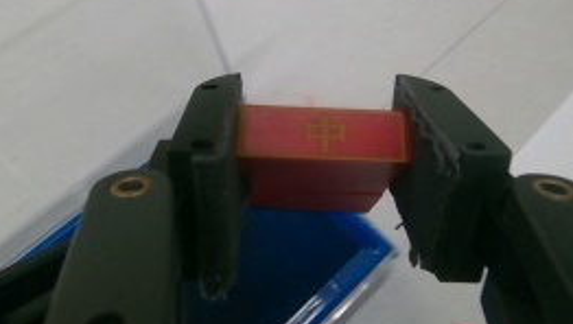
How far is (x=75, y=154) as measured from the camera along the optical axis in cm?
18.9

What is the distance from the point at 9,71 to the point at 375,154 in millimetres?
176

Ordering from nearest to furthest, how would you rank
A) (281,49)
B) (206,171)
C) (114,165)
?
(206,171) < (114,165) < (281,49)

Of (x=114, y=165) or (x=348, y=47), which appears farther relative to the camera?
(x=348, y=47)

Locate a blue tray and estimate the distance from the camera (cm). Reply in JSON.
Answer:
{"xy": [302, 281], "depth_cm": 15.8}

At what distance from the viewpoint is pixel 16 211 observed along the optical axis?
179 millimetres

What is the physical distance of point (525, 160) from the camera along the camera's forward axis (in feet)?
0.642

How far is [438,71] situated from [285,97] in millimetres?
70

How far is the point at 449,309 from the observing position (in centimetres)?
17.1

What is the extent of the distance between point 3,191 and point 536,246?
0.184 m

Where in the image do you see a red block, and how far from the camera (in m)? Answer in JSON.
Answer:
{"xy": [324, 139], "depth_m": 0.100}

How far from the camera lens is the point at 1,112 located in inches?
7.67

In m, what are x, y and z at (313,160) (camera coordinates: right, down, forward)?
(0.006, 0.000, 0.099)

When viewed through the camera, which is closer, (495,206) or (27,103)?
(495,206)

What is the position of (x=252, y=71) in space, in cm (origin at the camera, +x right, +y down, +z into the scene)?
(-1.5, -4.0, 20.8)

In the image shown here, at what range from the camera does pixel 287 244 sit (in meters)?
0.163

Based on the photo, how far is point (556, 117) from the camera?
205mm

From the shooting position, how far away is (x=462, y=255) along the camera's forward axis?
0.088 meters

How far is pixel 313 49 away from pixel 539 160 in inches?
4.20
